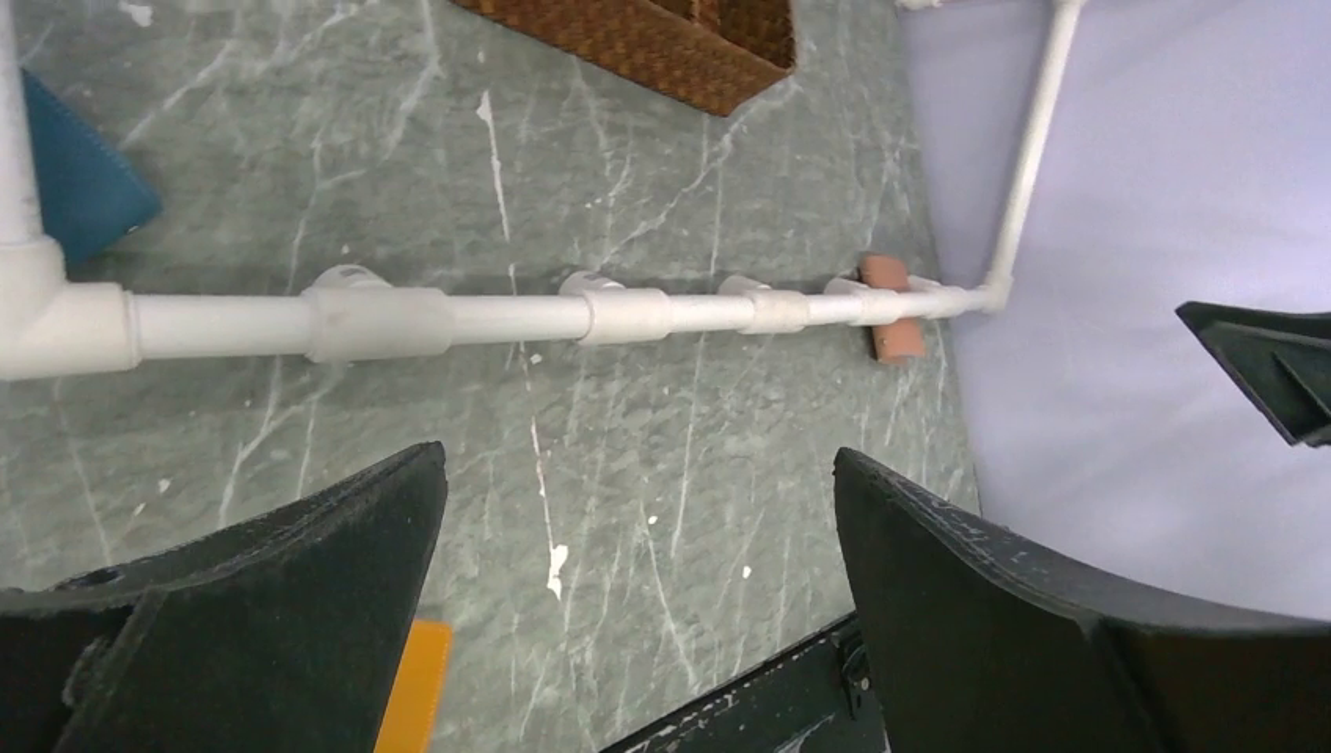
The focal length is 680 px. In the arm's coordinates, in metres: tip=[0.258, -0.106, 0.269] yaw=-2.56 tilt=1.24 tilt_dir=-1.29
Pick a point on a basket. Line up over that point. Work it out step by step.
Basket: pixel (705, 50)
Going straight down, the gripper lands at: (311, 503)
Error right in the picture ≈ 0.200 m
Error up in the picture ≈ 0.330 m
Picture right, in the arm's axes = (cos(yaw), sin(yaw)) = (cos(-2.56), sin(-2.56)) = (-0.836, -0.549)
Picture up, in the arm's axes = (-sin(yaw), cos(yaw)) = (0.549, -0.836)
Move = error right * picture right + error up * picture up = 0.200 * (-0.836, -0.549) + 0.330 * (0.549, -0.836) = (0.014, -0.386) m
Target = tip + move = (0.258, -0.106) + (0.014, -0.386) = (0.272, -0.492) m
Length of the move = sqrt(0.014^2 + (-0.386)^2) = 0.386 m
Lined up before moving (within 0.02 m)? 0.386 >= 0.02, so no
